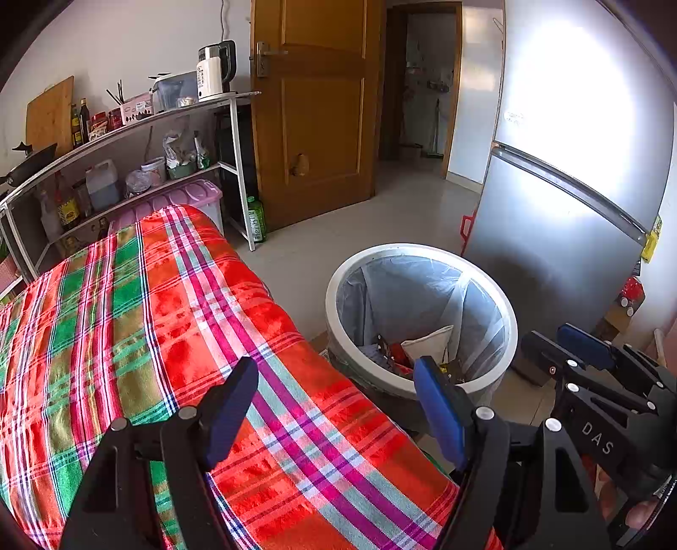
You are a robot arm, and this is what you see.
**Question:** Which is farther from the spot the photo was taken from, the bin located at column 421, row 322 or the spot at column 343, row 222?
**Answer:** The spot at column 343, row 222.

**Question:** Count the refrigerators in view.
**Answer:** There is one refrigerator.

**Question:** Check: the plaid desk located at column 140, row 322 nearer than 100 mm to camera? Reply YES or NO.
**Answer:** NO.

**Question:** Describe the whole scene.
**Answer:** A room has a surface covered in bright plaid cloth in front, with a lined round bin beside it. Behind are metal shelves crowded with kitchen items, a wooden door and a silver appliance. Black gripper fingers with blue pads reach in from the bottom and right edges.

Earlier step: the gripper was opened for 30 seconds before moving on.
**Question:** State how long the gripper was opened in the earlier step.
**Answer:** 30 seconds.

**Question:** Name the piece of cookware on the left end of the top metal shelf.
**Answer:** A dark pan.

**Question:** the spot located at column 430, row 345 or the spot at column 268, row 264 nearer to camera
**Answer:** The spot located at column 430, row 345.

